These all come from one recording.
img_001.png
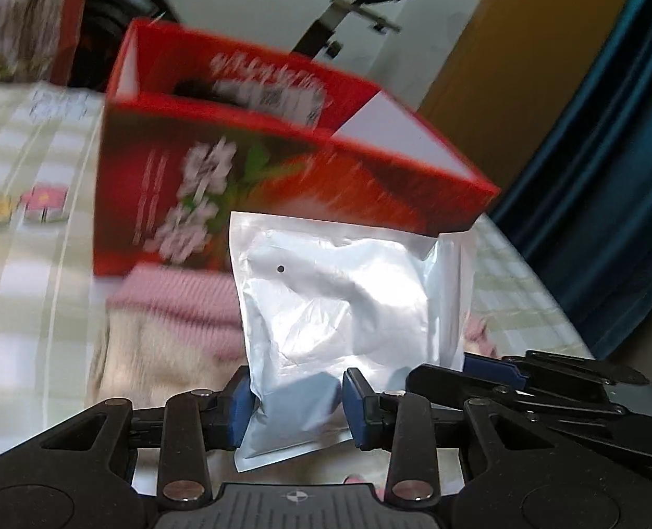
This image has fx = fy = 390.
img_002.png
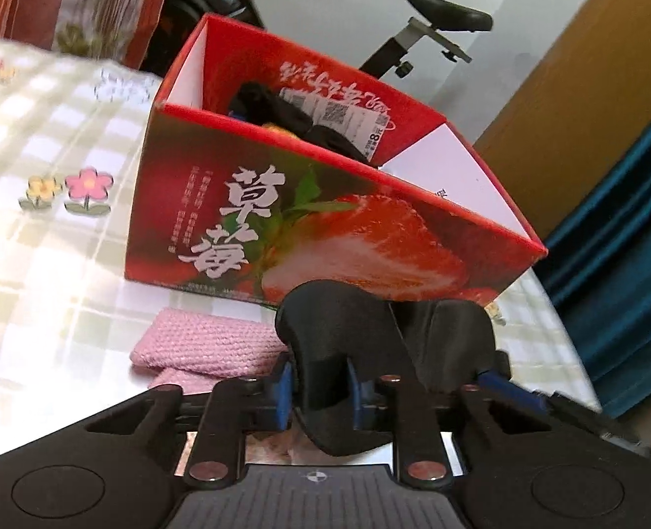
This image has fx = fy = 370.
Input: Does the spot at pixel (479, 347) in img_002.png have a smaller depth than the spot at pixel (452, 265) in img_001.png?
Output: no
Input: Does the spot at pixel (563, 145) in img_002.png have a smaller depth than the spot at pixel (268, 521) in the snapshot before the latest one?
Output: no
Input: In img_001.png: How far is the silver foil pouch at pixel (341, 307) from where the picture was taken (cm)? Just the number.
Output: 16.1
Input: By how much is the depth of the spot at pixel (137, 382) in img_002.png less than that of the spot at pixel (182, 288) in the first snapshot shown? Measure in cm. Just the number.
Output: 4.1
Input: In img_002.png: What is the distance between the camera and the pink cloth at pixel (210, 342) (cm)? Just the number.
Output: 20.1
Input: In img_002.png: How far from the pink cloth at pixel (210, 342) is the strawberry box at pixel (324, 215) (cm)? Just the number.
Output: 9.7
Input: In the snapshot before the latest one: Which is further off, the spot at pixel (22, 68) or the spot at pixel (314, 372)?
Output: spot at pixel (22, 68)
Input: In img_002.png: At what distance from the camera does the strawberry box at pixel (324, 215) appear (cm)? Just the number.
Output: 21.0
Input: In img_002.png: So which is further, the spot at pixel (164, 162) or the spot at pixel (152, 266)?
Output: spot at pixel (152, 266)
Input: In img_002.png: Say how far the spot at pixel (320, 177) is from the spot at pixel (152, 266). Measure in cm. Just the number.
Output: 12.0
